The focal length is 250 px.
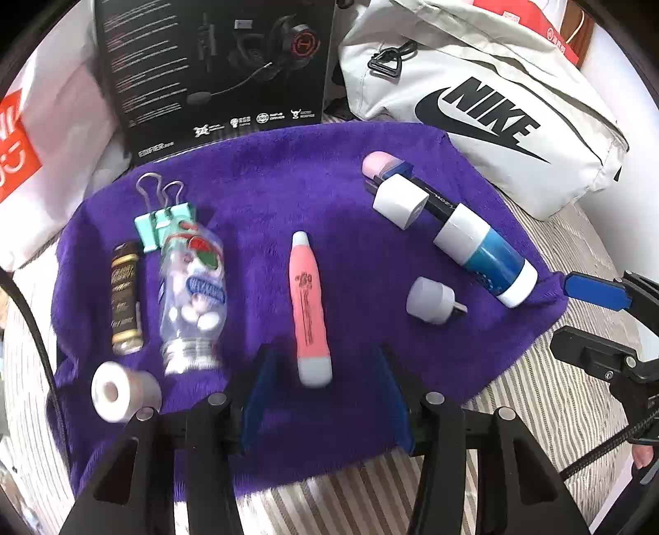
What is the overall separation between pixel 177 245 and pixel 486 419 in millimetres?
152

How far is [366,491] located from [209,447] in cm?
9.8

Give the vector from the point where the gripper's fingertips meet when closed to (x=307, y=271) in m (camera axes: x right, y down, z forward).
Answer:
(-0.010, -0.042, 0.007)

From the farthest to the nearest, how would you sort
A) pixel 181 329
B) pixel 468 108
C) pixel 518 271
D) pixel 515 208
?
pixel 515 208
pixel 468 108
pixel 518 271
pixel 181 329

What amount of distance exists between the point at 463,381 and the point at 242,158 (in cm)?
21.4

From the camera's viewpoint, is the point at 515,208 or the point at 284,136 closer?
the point at 284,136

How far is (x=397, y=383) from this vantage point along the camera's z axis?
3.33 inches

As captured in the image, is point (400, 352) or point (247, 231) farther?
point (247, 231)

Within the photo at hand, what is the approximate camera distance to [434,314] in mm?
129

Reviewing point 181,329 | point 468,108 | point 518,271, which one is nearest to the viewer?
point 181,329

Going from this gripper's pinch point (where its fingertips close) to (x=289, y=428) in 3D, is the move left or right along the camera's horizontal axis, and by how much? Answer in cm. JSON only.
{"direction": "left", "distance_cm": 1.8}

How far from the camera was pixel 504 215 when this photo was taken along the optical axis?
16.0 centimetres

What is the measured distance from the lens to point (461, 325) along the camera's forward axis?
0.14 meters

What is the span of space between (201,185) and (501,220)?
0.24 meters

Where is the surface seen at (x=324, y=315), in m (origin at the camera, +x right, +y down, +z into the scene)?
(-0.001, 0.017, 0.140)

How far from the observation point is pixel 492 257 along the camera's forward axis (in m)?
0.13

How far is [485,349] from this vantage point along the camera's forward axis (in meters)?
0.13

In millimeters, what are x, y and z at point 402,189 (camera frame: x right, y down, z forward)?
(52, -65, 158)

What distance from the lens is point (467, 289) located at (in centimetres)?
15.7

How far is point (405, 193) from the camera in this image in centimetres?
15.6

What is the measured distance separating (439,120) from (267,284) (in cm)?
21.9

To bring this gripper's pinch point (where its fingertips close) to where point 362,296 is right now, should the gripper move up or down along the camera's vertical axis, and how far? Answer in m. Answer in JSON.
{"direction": "up", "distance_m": 0.028}

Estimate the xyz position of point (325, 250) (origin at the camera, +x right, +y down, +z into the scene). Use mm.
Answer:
(0, -22, 160)

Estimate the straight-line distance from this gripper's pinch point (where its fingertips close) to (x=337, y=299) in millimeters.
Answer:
31

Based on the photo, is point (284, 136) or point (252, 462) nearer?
point (252, 462)

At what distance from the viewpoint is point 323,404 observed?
4.65 inches

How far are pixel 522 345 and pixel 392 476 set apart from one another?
104 millimetres
